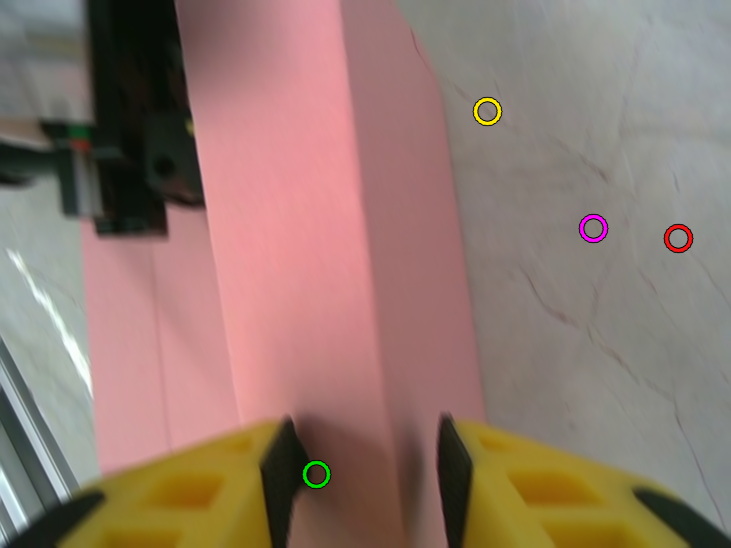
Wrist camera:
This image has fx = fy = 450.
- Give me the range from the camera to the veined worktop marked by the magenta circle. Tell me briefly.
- The camera is 0.16 m from the veined worktop marked by the magenta circle.
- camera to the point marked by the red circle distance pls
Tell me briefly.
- Estimated at 0.16 m.
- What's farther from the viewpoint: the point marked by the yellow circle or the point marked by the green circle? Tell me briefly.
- The point marked by the yellow circle.
